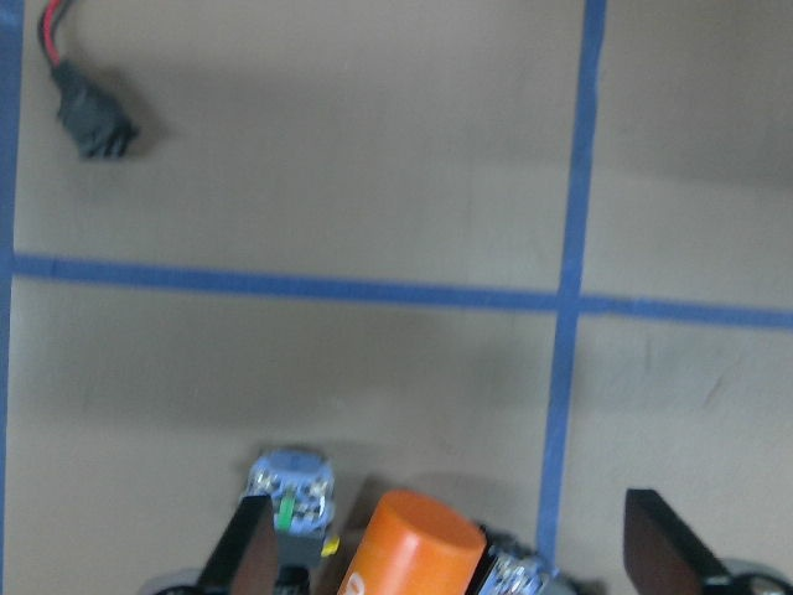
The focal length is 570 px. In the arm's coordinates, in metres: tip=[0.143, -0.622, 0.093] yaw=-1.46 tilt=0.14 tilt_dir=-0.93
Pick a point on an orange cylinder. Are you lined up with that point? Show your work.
Orange cylinder: at (419, 548)
Going straight down, the gripper lands at: (404, 420)
Error right in the picture ≈ -0.001 m
Error up in the picture ≈ -0.037 m
Picture right, in the arm's axes = (cos(yaw), sin(yaw)) = (cos(-1.46), sin(-1.46)) = (0.111, -0.994)
Picture up, in the arm's axes = (-sin(yaw), cos(yaw)) = (0.994, 0.111)
Move = error right × picture right + error up × picture up = -0.001 × (0.111, -0.994) + (-0.037) × (0.994, 0.111) = (-0.037, -0.003) m
Target = tip + move = (0.143, -0.622) + (-0.037, -0.003) = (0.106, -0.625) m
Distance to move = √((-0.037)² + (-0.003)²) = 0.037 m
Lined up (within 0.02 m)? 0.037 ≥ 0.02, so no
